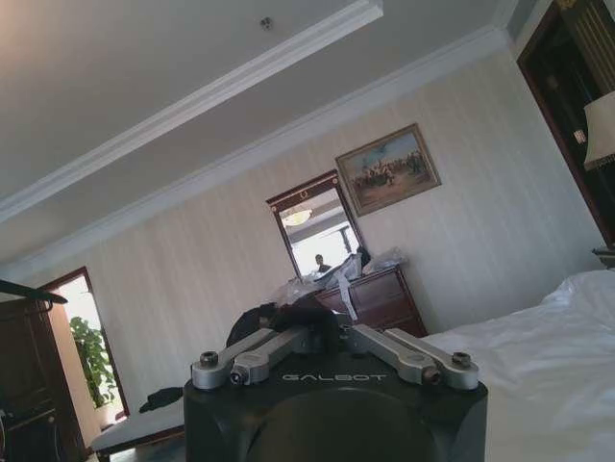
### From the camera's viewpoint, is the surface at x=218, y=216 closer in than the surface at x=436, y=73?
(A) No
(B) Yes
A

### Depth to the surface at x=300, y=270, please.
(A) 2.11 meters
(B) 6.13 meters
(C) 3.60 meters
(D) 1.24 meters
C

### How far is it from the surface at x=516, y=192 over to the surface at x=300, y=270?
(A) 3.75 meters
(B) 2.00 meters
B

